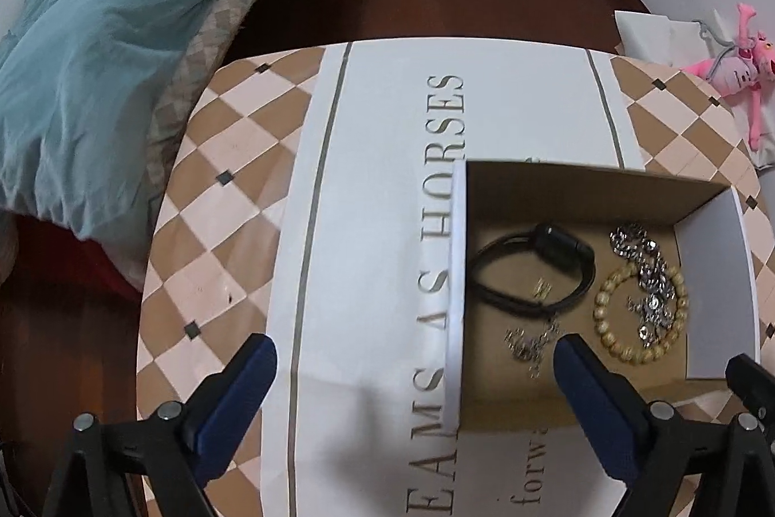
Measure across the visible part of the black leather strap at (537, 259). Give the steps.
Actual span ≈ 5.7 cm
Edge pixels: (508, 313), (557, 226)
Apparent span = √((557 - 508)² + (313 - 226)²) = 100 px
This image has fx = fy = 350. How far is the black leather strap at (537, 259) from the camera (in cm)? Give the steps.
Depth = focal length × actual span / apparent span = 350 × 5.7 / 100 = 19.9 cm
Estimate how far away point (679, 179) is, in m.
0.15
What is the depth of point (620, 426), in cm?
6.4
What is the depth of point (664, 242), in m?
0.21
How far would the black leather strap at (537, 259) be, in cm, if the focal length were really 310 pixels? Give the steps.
Depth = focal length × actual span / apparent span = 310 × 5.7 / 100 = 17.7 cm
